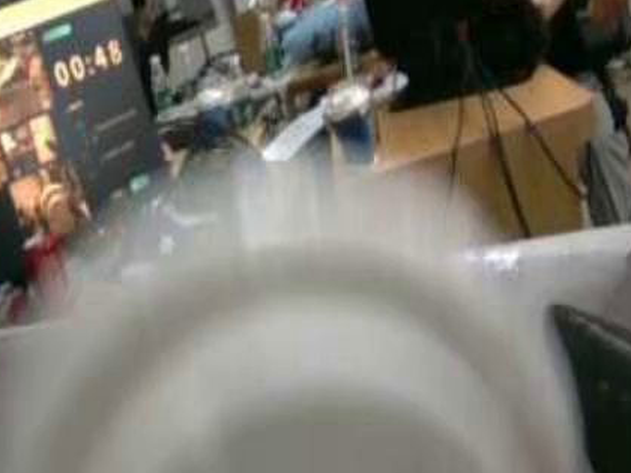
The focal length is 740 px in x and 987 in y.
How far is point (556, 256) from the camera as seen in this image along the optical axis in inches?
12.20

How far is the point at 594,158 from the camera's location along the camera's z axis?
5.383ft

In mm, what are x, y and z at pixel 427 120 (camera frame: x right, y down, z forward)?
(248, -196, 1768)

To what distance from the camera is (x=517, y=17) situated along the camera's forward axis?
67.90 inches

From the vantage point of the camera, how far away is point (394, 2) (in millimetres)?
1774

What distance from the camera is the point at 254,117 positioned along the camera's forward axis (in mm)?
2167

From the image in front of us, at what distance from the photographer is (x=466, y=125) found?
1.681m

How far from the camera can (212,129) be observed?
6.578ft

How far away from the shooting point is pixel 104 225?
1400mm

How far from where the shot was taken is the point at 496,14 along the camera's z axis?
68.04 inches
